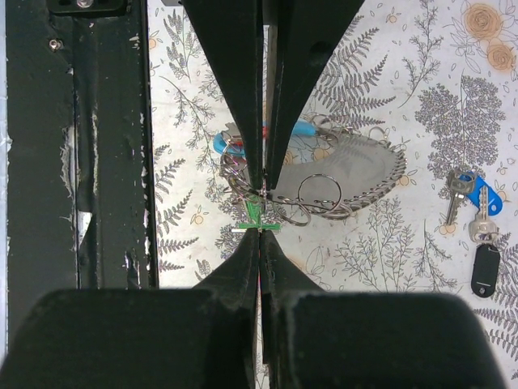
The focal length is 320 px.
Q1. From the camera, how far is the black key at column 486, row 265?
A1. 285 mm

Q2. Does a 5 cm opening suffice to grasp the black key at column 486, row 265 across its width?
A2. Yes

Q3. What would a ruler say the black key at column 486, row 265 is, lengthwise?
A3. 49 mm

